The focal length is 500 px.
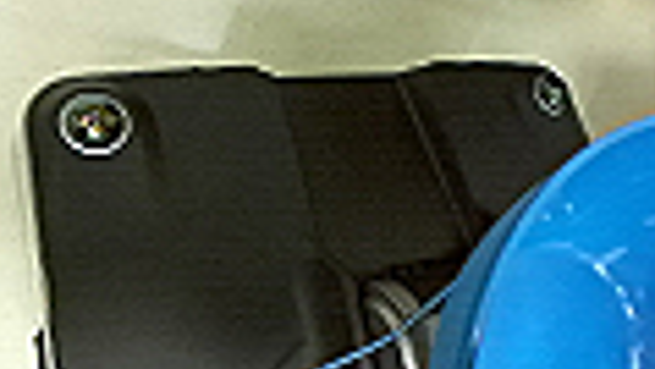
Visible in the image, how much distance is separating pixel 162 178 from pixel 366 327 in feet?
0.716

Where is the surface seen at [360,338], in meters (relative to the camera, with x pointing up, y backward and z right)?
(-0.123, -0.395, 0.027)

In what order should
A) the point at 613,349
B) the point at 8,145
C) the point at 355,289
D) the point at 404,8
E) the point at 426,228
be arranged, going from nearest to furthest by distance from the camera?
the point at 613,349 → the point at 355,289 → the point at 426,228 → the point at 8,145 → the point at 404,8

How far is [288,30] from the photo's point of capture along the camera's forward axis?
0.877m

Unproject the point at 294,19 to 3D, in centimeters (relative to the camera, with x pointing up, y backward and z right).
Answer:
(28.9, -88.7, -5.7)

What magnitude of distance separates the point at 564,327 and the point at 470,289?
0.072m

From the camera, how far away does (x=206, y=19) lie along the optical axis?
82.5 cm

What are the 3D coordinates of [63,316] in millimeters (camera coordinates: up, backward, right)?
(-103, -394, -204)

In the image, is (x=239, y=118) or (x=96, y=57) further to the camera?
(x=96, y=57)

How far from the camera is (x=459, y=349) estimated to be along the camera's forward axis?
129 millimetres

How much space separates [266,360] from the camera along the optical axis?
41.3 cm

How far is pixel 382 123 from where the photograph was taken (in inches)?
23.32

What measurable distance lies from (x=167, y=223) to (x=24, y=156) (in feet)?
0.404

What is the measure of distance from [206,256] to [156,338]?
7.6cm

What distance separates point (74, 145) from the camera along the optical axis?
16.84 inches

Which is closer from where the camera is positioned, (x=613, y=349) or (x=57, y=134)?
(x=613, y=349)

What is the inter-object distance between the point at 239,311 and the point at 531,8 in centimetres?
100.0

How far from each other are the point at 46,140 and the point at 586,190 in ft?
1.358

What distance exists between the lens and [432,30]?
99.2 cm

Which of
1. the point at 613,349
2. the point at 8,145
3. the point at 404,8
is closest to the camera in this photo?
the point at 613,349

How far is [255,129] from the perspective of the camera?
0.486m

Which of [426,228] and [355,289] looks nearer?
[355,289]

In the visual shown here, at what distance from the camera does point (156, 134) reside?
45.8cm
